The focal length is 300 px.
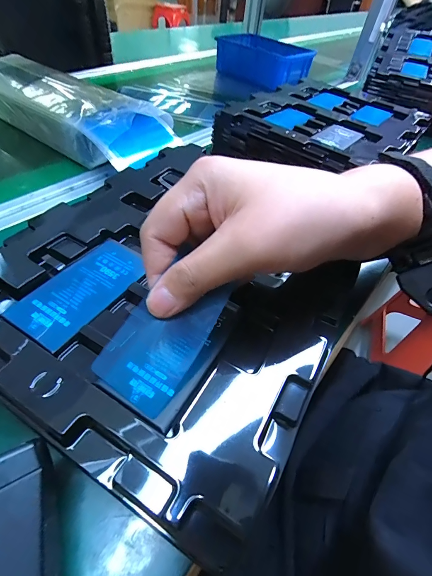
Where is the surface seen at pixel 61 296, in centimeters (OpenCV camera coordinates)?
(-9.4, 0.5, 18.3)

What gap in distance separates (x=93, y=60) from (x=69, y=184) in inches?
18.76

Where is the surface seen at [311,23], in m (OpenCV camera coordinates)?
(0.464, -1.290, 1.470)

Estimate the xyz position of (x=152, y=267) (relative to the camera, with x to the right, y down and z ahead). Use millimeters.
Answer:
(-33, -11, 155)

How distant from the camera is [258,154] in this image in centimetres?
38.3

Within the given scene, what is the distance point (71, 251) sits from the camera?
208 mm

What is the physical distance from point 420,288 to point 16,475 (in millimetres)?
219

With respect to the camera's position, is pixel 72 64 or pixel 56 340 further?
pixel 72 64

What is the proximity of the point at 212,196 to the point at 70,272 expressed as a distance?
4.48 inches

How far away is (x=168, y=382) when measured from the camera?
0.155 meters

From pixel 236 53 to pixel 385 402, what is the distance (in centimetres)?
72.8

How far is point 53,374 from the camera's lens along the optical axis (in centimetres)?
14.7

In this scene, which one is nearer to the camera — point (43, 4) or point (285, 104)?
point (285, 104)

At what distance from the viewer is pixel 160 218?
0.146 m

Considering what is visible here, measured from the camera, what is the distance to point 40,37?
0.547 metres

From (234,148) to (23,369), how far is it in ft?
1.186

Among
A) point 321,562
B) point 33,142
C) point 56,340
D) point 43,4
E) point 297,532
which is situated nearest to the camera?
point 56,340

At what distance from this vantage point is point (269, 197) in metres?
0.135

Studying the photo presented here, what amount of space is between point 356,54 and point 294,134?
61.3cm

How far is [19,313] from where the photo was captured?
17.2 centimetres

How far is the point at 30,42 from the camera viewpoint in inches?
21.20

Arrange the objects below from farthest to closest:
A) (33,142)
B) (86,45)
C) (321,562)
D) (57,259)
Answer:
(86,45)
(33,142)
(321,562)
(57,259)
